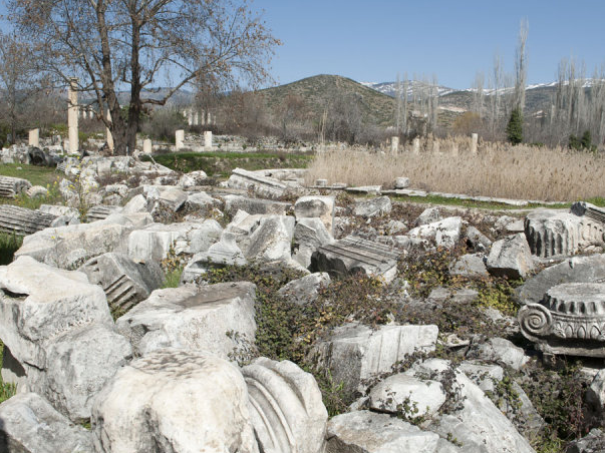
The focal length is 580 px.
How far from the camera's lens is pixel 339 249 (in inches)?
240

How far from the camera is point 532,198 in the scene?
11.9 meters

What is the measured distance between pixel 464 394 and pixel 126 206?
273 inches

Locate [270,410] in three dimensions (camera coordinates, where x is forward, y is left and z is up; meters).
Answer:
(2.94, 0.16, -0.95)

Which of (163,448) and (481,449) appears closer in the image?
(163,448)

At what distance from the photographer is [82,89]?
17.3 metres

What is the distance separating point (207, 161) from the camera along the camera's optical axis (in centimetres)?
1913

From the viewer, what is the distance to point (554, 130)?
1653 inches

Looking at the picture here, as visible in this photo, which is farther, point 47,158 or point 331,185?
point 47,158

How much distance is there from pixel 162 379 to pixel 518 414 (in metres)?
2.74

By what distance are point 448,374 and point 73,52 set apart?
53.3ft

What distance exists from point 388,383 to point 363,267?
2.19 meters

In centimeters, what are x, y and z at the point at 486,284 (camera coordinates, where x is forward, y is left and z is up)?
(570, -183, -58)

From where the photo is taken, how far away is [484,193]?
12.3 meters

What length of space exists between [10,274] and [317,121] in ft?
149

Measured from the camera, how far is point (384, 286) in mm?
5432

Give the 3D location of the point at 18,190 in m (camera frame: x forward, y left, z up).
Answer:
(12.49, 6.09, 0.76)

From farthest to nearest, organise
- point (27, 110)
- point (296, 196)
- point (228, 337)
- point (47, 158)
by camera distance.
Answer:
1. point (27, 110)
2. point (47, 158)
3. point (296, 196)
4. point (228, 337)

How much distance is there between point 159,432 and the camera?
199 cm

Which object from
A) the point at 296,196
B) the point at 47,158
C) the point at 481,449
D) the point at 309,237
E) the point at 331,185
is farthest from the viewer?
the point at 47,158

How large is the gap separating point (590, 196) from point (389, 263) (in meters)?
8.11

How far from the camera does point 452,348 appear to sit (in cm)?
451

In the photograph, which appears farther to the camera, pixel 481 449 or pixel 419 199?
pixel 419 199
